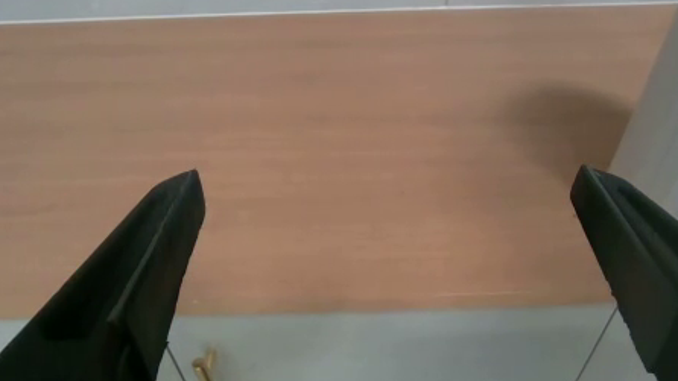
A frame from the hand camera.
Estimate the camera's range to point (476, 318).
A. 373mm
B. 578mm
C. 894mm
A
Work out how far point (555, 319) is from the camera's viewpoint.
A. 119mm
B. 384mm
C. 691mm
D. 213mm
B
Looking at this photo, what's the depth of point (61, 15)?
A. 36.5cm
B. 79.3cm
B
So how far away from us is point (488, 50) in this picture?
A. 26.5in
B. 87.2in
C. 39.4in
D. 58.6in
A
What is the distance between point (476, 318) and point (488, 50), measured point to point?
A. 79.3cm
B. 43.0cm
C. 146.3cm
B
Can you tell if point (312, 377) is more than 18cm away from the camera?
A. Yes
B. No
A
